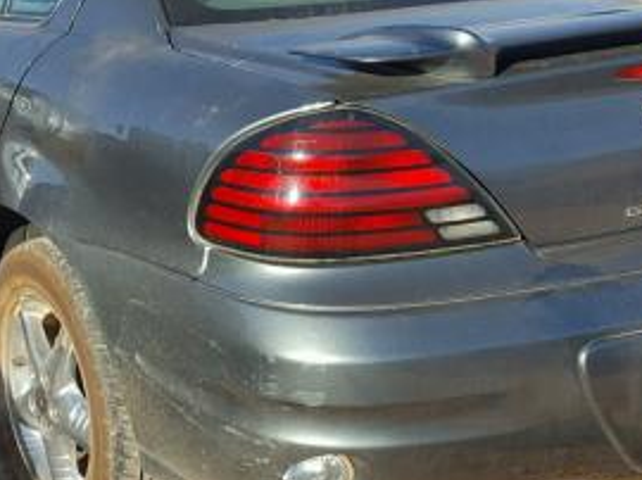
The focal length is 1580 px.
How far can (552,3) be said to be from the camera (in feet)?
10.9

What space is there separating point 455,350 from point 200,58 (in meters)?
0.77

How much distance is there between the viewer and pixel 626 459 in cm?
291

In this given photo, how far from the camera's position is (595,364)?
2794mm

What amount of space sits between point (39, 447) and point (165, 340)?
2.65ft

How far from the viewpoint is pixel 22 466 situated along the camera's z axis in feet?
12.0

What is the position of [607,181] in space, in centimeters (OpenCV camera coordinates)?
(51, -10, 287)

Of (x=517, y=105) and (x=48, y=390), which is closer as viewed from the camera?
(x=517, y=105)

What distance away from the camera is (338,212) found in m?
2.72

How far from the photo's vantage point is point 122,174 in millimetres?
3009

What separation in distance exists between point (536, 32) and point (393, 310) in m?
0.60

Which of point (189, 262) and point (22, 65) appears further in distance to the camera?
point (22, 65)

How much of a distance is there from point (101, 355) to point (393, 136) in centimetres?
78

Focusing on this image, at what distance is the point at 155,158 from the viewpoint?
2932 millimetres

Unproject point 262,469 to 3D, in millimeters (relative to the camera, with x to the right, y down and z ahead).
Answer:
(-104, 406, 2819)

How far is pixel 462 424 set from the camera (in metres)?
2.76

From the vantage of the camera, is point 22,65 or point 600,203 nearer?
point 600,203

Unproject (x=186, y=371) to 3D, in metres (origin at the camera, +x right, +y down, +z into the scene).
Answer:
(-0.24, 0.24, 2.88)

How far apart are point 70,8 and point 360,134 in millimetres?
966

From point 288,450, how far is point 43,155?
0.90 meters

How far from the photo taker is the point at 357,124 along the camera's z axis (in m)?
2.73
